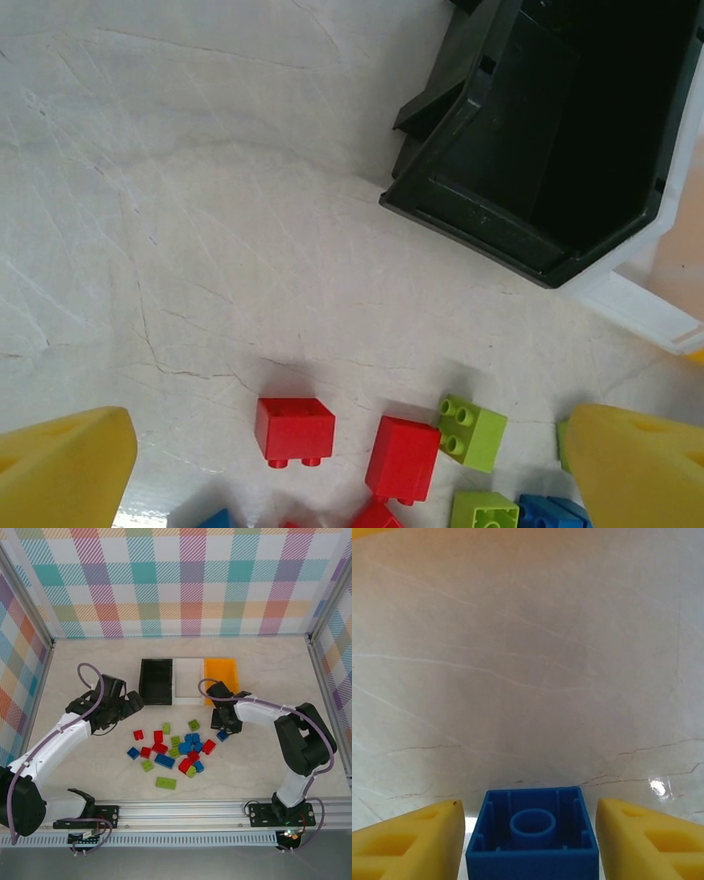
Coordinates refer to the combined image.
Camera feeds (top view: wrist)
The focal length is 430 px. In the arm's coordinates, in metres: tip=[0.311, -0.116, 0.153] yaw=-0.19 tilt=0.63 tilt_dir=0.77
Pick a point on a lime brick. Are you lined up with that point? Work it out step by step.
Lime brick: pixel (472, 431)
Going straight down, the gripper lands at: (244, 349)
Gap right in the image: about 0.114 m
Gap up in the image: about -0.045 m
Image right, in the arm's axes = (cos(yaw), sin(yaw)) = (cos(-0.19), sin(-0.19)) = (0.982, -0.189)
Image up, in the arm's axes = (-sin(yaw), cos(yaw)) = (0.189, 0.982)
Move = gap right * image right + gap up * image up = 0.114 * (0.982, -0.189) + (-0.045) * (0.189, 0.982) = (0.103, -0.066) m
Target = tip + move = (0.311, -0.116) + (0.103, -0.066) = (0.414, -0.182) m
Length of the move = sqrt(0.103^2 + (-0.066)^2) = 0.122 m
Lined up (within 0.02 m)? 0.122 >= 0.02, so no
